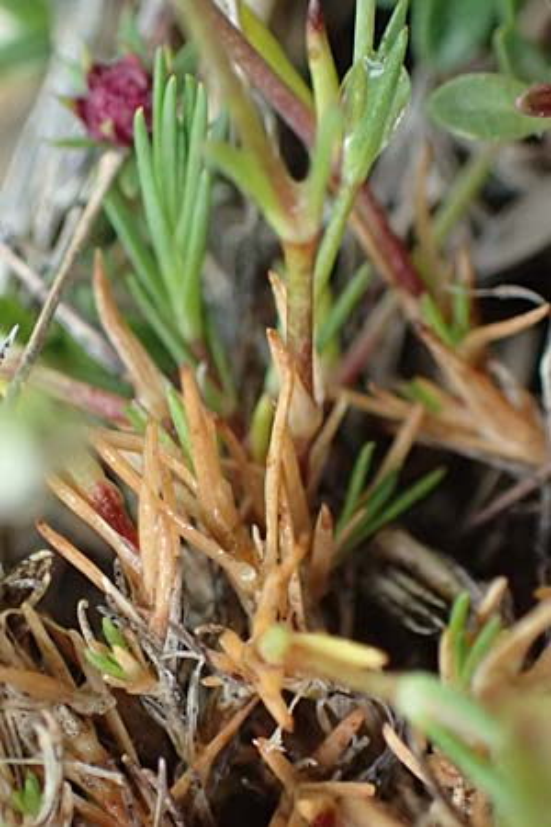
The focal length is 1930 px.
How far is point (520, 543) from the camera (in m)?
0.110
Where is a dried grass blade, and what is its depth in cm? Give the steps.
Pixel: (276, 460)
Opposite edges: (269, 570), (274, 333)
Size in pixels = sqrt((274 - 269)^2 + (570 - 333)^2) = 237 px
Actual size: about 1.1 cm
Distance from the camera = focal length * actual size / size in pixels = 1930 * 1.1 / 237 = 9.0 cm
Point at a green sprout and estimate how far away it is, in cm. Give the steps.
Pixel: (168, 212)
Opposite edges: (160, 50), (179, 362)
Size in pixels = sqrt((179 - 160)^2 + (362 - 50)^2) = 313 px
Actual size: about 1.7 cm
Distance from the camera = focal length * actual size / size in pixels = 1930 * 1.7 / 313 = 10.5 cm
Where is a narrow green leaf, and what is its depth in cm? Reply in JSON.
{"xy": [153, 204], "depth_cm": 10.1}
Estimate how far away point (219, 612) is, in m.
0.098
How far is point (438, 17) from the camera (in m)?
0.118
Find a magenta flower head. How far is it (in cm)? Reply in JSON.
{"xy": [114, 100], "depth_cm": 10.7}
